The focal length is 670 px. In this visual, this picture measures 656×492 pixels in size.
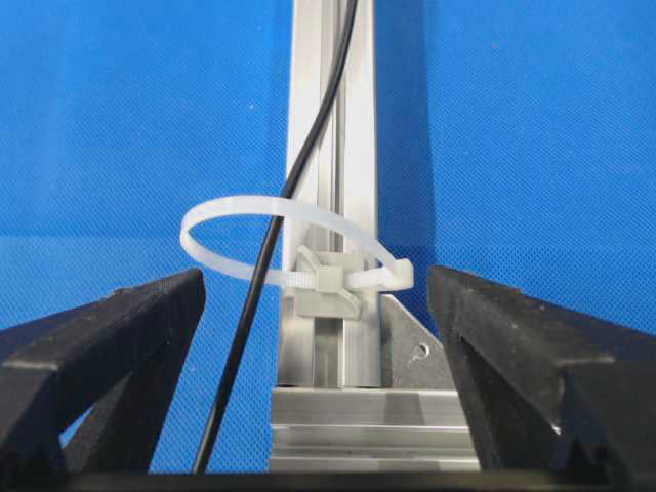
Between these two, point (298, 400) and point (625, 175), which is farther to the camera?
point (625, 175)

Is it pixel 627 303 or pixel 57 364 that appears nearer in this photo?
pixel 57 364

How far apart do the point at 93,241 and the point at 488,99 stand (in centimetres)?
16.1

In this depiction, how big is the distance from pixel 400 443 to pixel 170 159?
13.9 centimetres

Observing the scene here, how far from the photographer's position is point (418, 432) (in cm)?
18.5

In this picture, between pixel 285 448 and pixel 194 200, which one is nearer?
pixel 285 448

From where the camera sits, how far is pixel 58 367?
84 millimetres

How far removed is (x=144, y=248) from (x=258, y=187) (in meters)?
0.047

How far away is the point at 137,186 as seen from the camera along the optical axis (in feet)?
0.822

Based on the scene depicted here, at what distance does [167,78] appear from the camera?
0.272m

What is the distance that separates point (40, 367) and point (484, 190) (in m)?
0.194

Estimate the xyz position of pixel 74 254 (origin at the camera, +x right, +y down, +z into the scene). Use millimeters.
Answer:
(-89, 0, 239)

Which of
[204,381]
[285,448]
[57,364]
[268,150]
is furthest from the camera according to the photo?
[268,150]

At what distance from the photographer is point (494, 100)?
26.6 centimetres

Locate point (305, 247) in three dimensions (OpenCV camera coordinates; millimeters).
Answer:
(-5, -2, 200)

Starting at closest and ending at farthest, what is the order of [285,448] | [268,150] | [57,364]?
1. [57,364]
2. [285,448]
3. [268,150]

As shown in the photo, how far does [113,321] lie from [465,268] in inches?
6.09

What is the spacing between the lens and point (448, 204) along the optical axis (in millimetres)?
246

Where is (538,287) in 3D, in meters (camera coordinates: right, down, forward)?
(0.074, 0.011, 0.231)

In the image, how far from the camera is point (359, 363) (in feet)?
0.623

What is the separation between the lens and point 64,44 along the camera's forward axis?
282 millimetres

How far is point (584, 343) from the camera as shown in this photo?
0.299 feet
